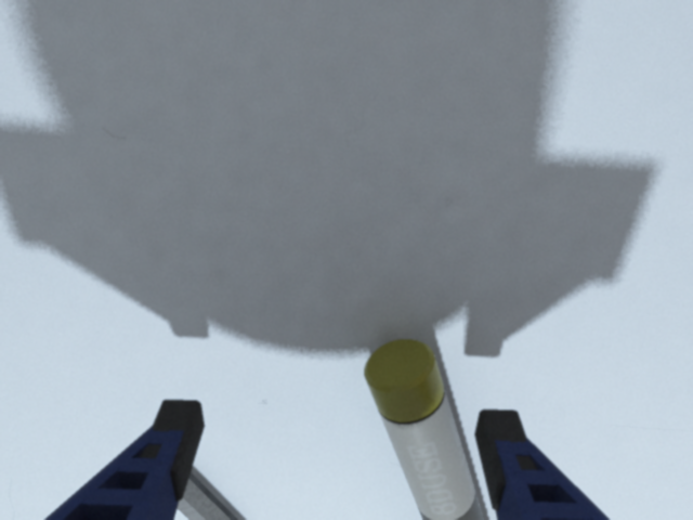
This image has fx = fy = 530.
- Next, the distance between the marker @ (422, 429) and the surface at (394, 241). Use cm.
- 4.3 centimeters.
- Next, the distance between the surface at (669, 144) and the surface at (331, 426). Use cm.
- 10.3 centimeters.
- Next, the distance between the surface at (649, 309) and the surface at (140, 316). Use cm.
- 11.7 centimeters.
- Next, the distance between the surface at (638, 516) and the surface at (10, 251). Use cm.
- 18.6 centimeters.
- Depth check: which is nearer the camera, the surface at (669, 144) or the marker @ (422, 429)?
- The surface at (669, 144).
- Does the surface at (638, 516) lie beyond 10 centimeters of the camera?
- Yes.
